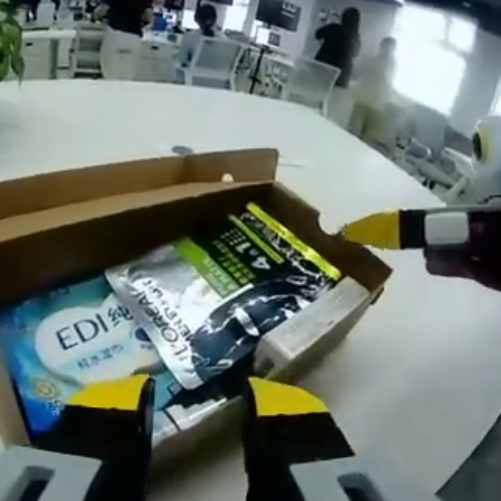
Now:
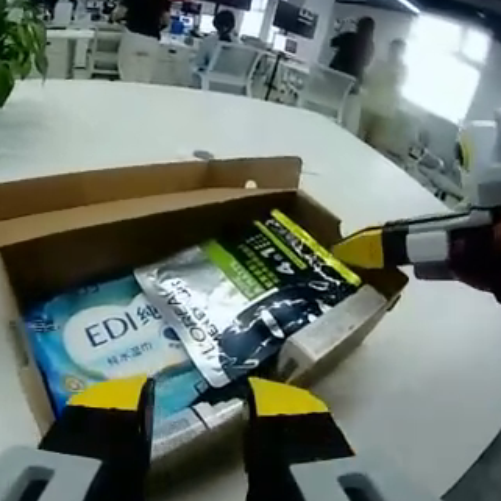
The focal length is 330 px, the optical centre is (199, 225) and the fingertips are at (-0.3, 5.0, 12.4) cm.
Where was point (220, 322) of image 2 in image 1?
[193, 321]
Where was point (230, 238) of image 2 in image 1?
[204, 234]
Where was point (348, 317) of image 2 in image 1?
[328, 312]
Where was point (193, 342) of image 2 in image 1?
[165, 342]
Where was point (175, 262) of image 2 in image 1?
[148, 261]
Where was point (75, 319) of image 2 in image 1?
[46, 322]
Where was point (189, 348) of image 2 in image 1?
[161, 349]
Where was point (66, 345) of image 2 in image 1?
[37, 349]
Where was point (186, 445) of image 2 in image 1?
[160, 447]
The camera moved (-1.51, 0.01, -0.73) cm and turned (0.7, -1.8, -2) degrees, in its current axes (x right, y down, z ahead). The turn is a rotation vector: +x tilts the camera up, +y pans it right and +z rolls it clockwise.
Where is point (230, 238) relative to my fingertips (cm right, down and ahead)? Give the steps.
Same point in image 1: (204, 234)
Lens distortion: small
Without the rotation = (204, 234) rotated by (-0.7, 1.8, 2) degrees = (214, 238)
Disparity in x = 214 - 230 = -16 px
Pixels from centre = 214 - 199 = 15 px
Depth = (focal length * move right - pixels from centre * move ahead) / disparity = (330 * (-1.51) - 15 * (-0.73)) / (-16) = (-498.3 - (-10.95)) / (-16) = -487.35 / (-16) = 30.5 cm
Right of the camera = (x - centre x) * depth / focal length = (230 - 199) * 30.5 / 330 = 2.9 cm
Down from the camera = (y - centre y) * depth / focal length = (238 - 225) * 30.5 / 330 = 1.2 cm
Offset = (right, down, depth) - fingertips = (2.9, 1.2, 30.5) - (-0.3, 5.0, 12.4) = (3.2, -3.8, 18.1) cm
Would the fingertips close on that exact spot? no
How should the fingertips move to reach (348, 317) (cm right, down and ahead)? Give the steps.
Same point in image 1: (328, 312)
Lens distortion: too large to triangulate
Estimated depth: about 22.6 cm
Right of the camera: about 11.4 cm
Down from the camera: about 7.0 cm
Offset = (right, down, depth) - fingertips = (11.4, 7.0, 22.6) - (-0.3, 5.0, 12.4) = (11.7, 2.0, 10.2) cm
Would the fingertips close on that exact spot? no
